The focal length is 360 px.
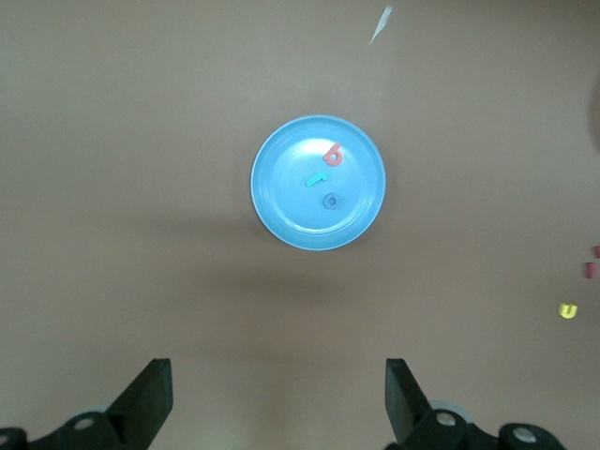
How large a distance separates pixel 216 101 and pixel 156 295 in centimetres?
31.6

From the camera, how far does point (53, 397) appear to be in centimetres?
60.6

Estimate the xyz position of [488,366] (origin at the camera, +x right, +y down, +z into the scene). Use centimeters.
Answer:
(32.7, 24.1, 63.3)

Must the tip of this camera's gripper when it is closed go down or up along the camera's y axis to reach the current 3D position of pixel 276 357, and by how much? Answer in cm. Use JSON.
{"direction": "down", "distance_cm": 15.3}

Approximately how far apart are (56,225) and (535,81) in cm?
76.0

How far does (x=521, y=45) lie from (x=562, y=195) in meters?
0.24

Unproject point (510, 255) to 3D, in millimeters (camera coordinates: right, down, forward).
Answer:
(342, 44, 595)

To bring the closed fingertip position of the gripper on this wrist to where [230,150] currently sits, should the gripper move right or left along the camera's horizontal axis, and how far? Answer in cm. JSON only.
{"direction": "left", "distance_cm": 9.8}

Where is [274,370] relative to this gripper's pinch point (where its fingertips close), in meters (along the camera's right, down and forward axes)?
(-0.038, 0.177, 0.448)

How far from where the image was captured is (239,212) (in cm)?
56.1

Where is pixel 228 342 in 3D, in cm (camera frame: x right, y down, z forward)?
(-12.3, 18.8, 60.0)

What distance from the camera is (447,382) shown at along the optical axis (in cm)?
63.5

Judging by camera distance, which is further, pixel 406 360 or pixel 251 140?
pixel 406 360

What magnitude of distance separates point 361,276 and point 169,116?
0.38 m

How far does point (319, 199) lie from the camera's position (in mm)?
557

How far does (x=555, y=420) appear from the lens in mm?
660

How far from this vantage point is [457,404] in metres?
0.65

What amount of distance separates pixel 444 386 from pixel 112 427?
2.134 feet

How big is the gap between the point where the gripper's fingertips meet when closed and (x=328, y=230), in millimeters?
408

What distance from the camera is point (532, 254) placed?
0.60 m

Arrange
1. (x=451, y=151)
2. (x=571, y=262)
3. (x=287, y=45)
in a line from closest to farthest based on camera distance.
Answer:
(x=287, y=45), (x=451, y=151), (x=571, y=262)

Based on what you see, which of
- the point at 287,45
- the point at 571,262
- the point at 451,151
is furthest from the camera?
the point at 571,262

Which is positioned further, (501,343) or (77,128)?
(501,343)

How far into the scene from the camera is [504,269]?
0.60 meters

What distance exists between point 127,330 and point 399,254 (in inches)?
18.12

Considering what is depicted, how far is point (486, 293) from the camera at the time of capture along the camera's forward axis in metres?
0.61

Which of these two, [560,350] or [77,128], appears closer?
[77,128]
